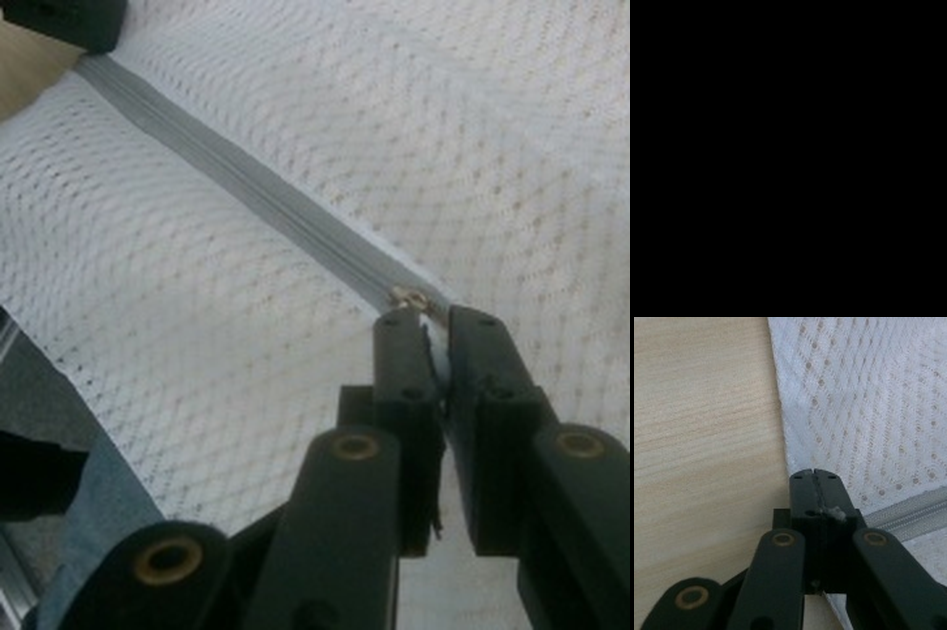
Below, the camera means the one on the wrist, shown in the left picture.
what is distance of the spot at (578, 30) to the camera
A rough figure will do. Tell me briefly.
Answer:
15 cm from the camera.
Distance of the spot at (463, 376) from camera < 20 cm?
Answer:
Yes.
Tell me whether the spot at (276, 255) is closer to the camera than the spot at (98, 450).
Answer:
Yes.
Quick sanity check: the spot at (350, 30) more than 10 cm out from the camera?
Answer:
Yes.
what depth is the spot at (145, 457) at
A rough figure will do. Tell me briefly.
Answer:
18 cm, roughly.
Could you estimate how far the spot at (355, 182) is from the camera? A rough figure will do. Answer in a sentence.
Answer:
It's 18 cm away.
